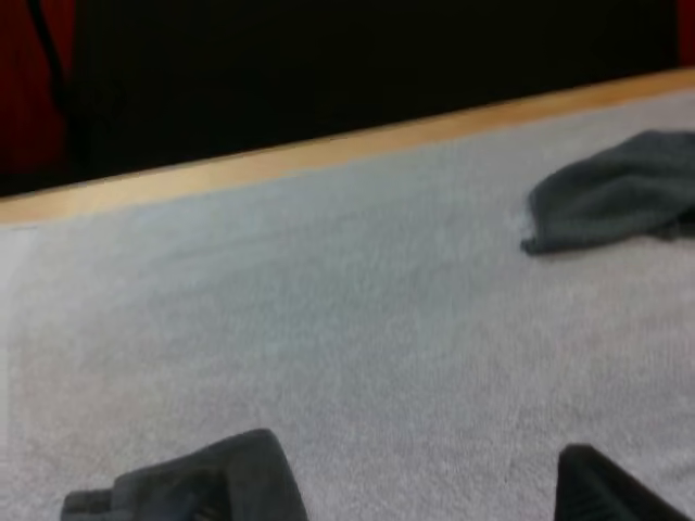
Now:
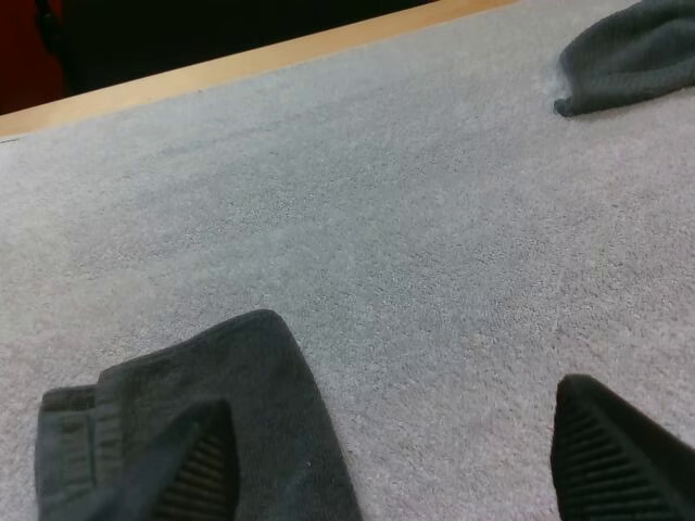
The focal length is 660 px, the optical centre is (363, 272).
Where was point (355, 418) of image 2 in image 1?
out of view
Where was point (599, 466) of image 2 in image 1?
on the gripper
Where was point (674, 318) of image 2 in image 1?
hidden
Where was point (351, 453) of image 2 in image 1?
out of view
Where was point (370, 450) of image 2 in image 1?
out of view
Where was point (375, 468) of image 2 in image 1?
out of view
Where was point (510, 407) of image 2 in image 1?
out of view
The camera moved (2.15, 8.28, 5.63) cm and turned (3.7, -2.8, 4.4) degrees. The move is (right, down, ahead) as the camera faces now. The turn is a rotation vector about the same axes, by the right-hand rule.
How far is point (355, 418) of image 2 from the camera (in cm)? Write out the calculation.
Match in image 1: out of view, so can't triangulate
Depth ~ 31.9 cm
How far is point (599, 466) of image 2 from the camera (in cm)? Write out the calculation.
Match in image 1: it moves with the camera, so can't triangulate
Depth ~ 8.7 cm
